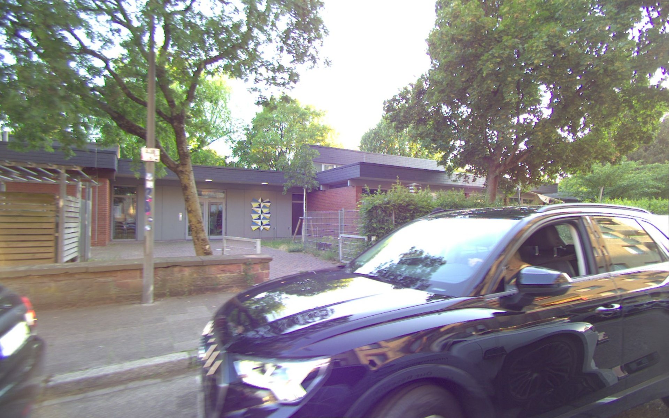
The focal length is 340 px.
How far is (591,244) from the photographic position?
7.62 ft

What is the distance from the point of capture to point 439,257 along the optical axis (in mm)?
3536

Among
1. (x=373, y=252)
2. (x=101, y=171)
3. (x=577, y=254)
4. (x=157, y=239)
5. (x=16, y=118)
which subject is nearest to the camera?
(x=577, y=254)

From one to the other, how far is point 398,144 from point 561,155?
5002 centimetres

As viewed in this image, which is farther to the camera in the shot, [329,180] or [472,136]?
[329,180]

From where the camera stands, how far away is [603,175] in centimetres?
2334

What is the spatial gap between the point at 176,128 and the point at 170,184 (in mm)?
11626

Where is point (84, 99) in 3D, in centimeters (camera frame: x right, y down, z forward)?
(-467, -199, 634)

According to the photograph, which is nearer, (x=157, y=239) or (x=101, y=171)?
(x=101, y=171)

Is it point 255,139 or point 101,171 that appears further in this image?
point 255,139

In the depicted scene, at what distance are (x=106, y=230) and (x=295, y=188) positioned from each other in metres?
10.1

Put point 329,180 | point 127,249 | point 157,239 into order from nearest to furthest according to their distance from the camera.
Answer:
1. point 127,249
2. point 157,239
3. point 329,180

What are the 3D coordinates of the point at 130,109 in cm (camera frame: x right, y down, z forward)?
(-448, -213, 744)

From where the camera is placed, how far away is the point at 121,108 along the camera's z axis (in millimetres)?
7267

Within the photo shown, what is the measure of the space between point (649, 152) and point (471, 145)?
35260mm

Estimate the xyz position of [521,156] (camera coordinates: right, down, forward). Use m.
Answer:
(7.85, -2.22, 14.58)

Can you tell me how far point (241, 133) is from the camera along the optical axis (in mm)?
39481

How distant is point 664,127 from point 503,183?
3389cm

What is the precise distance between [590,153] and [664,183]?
57.3 feet

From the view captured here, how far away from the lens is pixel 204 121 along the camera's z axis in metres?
9.39

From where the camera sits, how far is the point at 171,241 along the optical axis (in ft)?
50.5

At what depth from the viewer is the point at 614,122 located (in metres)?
14.9

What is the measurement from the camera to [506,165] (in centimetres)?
1324
